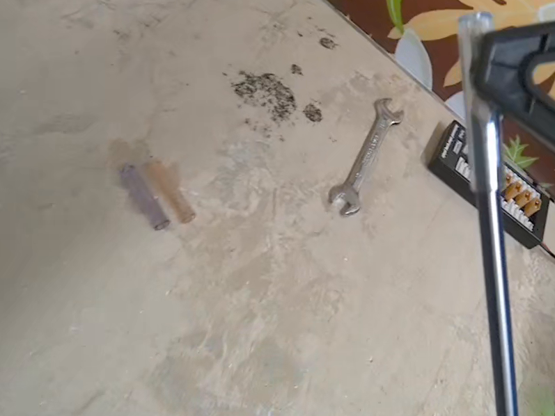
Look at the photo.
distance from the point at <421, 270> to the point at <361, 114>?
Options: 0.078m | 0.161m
0.161m

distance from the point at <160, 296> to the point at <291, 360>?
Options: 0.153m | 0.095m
0.095m

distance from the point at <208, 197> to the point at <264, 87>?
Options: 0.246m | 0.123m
0.123m

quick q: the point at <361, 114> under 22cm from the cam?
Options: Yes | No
No

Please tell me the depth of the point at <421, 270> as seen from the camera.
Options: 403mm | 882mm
403mm

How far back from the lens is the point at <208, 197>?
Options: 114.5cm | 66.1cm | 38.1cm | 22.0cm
38.1cm

